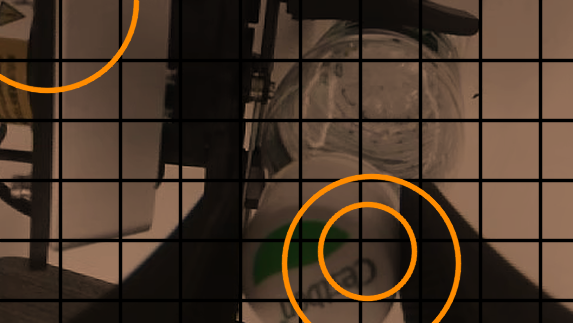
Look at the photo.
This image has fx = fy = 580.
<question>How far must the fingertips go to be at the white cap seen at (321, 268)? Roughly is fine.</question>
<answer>~15 mm.</answer>
